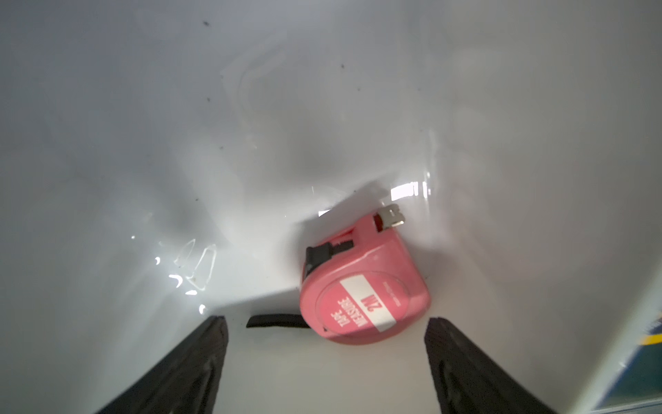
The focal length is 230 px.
* **far object point (241, 104) vs point (365, 350):** point (365, 350)
* **far object point (409, 351) vs point (69, 223):** point (409, 351)
* **point (410, 210) distance from viewpoint (cm):** 10.7
* **line length point (98, 108) to point (69, 223) (cm):** 4.5
* **range to point (341, 141) (cm):** 9.0
* **point (98, 108) depth estimate (cm):** 8.0
